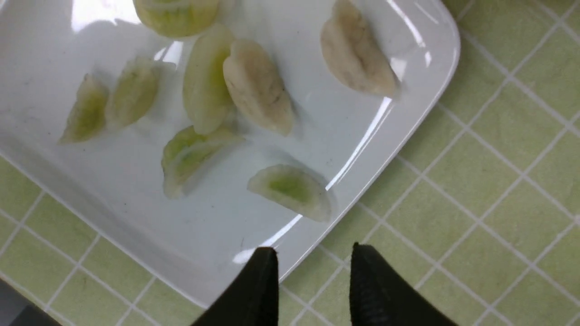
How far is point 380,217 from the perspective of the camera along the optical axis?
0.893ft

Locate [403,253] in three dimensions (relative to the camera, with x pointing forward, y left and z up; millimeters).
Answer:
(276, -70, -56)

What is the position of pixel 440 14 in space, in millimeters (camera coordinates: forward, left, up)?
(225, -77, 85)

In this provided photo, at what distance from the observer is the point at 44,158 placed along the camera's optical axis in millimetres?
269

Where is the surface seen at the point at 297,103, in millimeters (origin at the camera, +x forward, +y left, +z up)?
(257, 1, 42)

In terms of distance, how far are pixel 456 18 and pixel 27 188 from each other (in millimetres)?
301

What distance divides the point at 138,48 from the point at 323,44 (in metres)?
0.116

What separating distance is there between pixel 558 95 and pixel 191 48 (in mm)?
228

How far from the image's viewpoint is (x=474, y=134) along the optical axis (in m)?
0.260

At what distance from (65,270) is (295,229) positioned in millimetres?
167

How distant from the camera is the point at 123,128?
10.20 inches

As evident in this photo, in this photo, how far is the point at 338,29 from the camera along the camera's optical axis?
223 mm

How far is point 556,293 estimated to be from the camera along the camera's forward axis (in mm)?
276

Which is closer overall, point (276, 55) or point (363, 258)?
point (363, 258)

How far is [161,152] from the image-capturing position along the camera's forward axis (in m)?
0.268

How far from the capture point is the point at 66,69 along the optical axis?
0.262 metres

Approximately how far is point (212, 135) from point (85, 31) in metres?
0.105

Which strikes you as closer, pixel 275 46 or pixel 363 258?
pixel 363 258

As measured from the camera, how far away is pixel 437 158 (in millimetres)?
264

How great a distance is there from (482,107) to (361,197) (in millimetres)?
93
